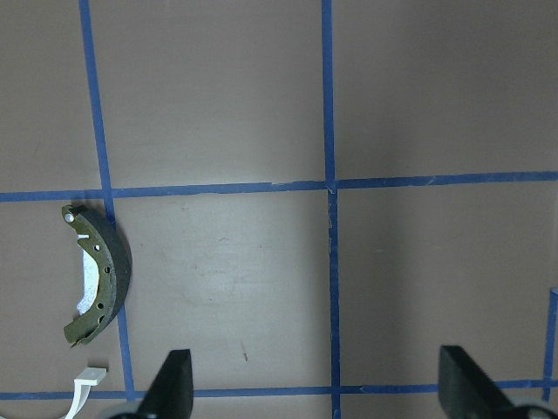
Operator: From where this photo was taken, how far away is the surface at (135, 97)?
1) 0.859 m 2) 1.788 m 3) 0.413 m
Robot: 3
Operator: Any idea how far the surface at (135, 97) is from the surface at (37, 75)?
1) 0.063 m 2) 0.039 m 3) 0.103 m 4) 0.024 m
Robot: 3
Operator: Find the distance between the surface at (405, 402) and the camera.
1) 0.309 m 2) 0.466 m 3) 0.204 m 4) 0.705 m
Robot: 2
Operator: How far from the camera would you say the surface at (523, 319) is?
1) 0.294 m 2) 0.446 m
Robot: 2
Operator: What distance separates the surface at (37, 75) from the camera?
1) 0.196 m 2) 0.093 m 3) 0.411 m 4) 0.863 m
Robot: 3
